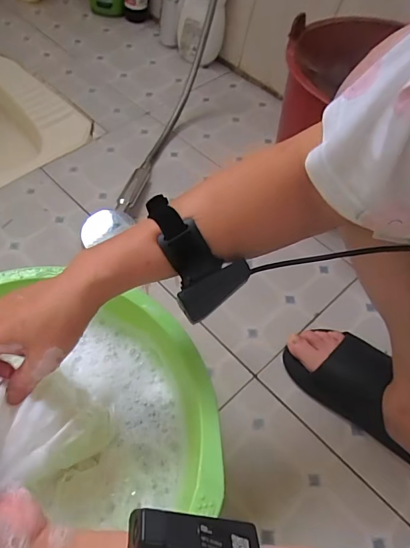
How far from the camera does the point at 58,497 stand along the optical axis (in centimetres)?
37.0

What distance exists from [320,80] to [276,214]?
68.0 cm

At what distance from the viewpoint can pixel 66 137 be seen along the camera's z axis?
2.796ft

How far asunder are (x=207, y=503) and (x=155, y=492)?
0.300 feet

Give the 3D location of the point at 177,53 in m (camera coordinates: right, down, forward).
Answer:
(-0.086, -0.587, 1.085)

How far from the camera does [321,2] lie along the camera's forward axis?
35.67 inches

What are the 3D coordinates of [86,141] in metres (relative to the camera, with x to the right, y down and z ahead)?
(-0.271, -0.292, 0.863)

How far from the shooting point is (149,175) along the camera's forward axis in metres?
0.790

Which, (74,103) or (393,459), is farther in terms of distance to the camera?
(74,103)

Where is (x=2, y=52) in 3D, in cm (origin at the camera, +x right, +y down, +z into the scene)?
(-53.3, -57.3, 98.8)

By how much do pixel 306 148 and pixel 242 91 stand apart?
779 millimetres

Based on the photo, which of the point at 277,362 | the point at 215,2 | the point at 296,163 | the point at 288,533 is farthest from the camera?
the point at 215,2

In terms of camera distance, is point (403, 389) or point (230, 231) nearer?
point (230, 231)

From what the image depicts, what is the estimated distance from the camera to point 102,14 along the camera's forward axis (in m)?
1.122

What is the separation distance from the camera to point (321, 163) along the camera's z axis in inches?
11.90

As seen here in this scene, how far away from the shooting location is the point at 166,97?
984mm

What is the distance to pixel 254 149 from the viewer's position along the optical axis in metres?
0.937

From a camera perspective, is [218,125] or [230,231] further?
[218,125]

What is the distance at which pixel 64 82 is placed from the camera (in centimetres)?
96.4

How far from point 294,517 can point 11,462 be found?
1.357 feet

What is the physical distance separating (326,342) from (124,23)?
1.032 meters

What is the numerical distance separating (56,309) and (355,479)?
0.477 m

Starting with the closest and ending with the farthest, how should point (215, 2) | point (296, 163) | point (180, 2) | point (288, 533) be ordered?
point (296, 163) → point (288, 533) → point (215, 2) → point (180, 2)
